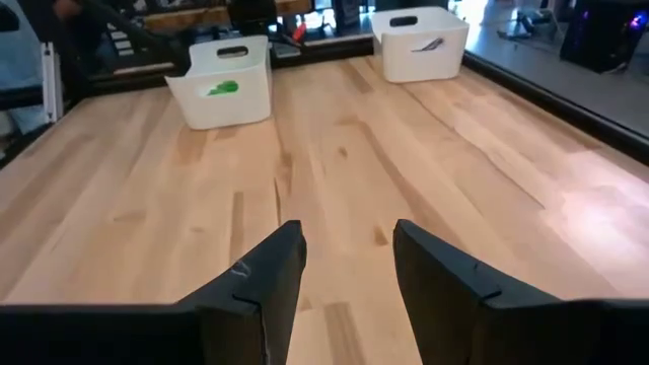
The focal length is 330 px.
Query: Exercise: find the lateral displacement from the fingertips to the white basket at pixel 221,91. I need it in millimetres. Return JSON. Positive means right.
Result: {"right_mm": -149}
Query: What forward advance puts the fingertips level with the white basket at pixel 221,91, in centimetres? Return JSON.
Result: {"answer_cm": 36.7}
